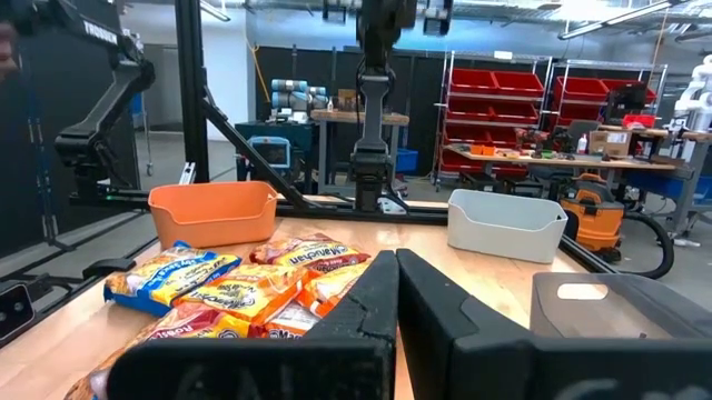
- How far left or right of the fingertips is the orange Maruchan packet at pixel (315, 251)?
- left by 0.070 m
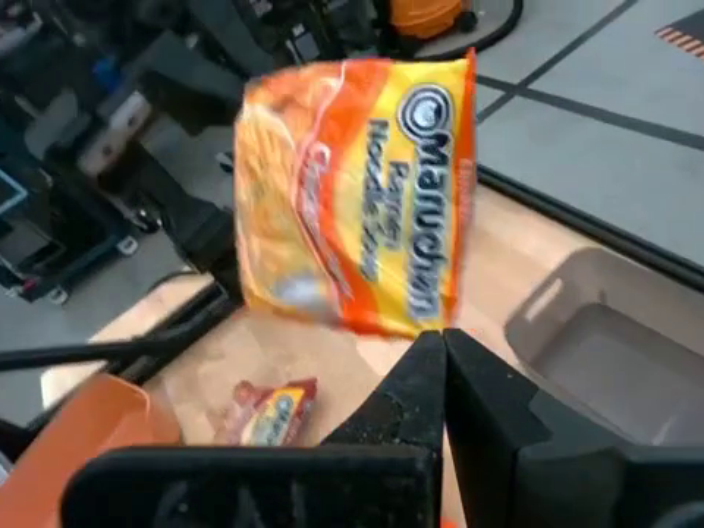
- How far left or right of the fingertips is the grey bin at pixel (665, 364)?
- right by 0.253 m
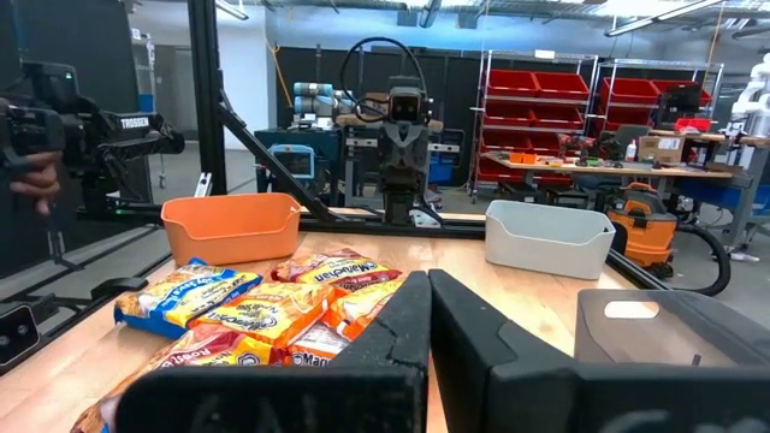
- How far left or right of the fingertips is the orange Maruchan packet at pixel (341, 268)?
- left by 0.070 m
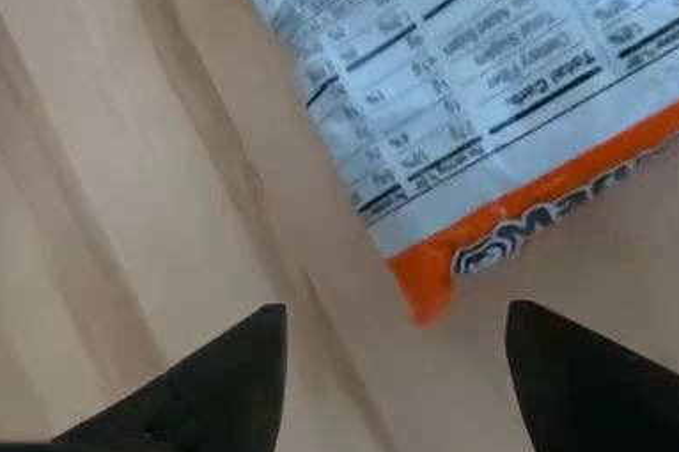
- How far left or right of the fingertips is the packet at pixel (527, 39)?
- right by 0.019 m
